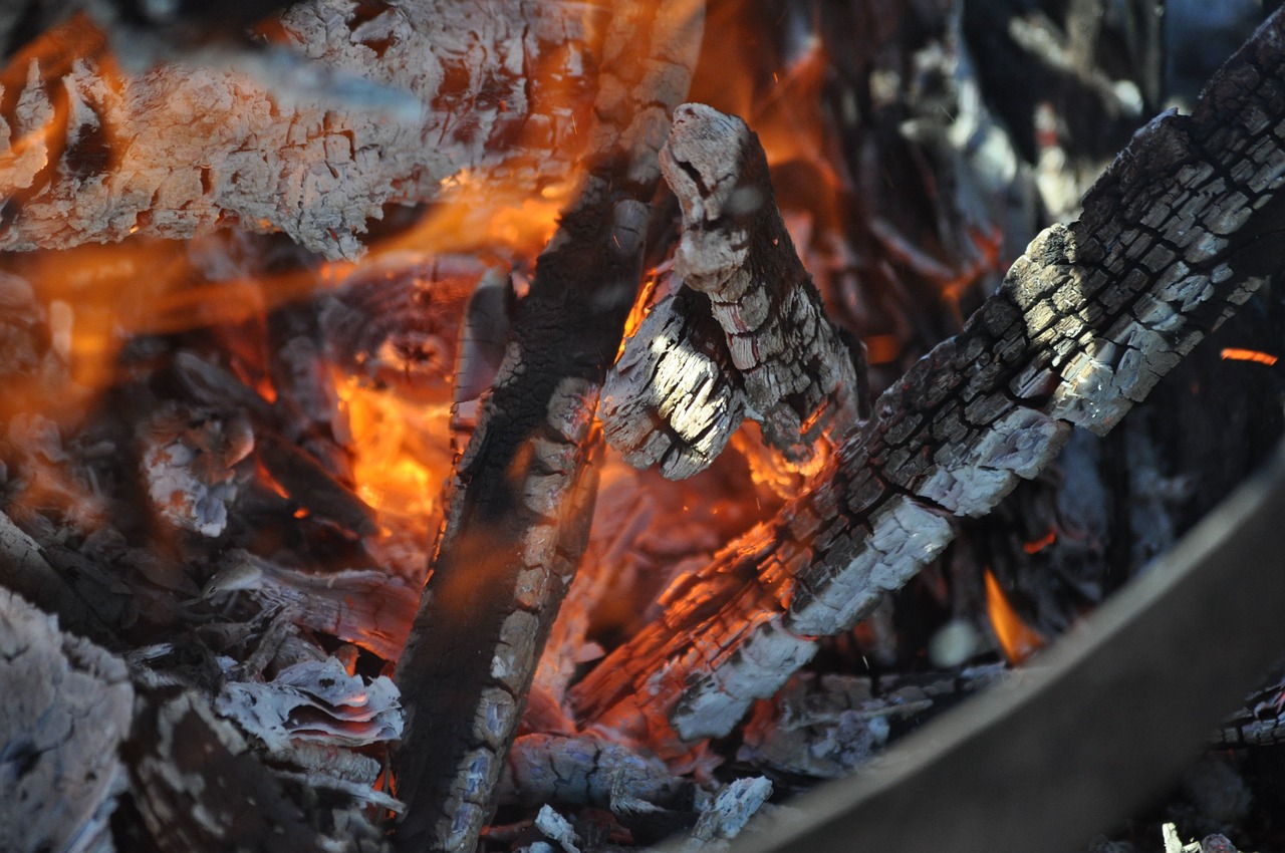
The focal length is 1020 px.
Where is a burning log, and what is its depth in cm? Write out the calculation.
Position in the image: (749, 312)
Opposite edges: (708, 464), (726, 117)
Span in pixels = √((726 - 708)² + (464 - 117)²) = 347 px
Real span ≈ 13.0 cm
Depth = focal length × real span / span in pixels = 1020 × 13.0 / 347 = 38.2 cm
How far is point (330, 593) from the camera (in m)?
0.440
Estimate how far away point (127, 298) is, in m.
0.484
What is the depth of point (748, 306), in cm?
36.4
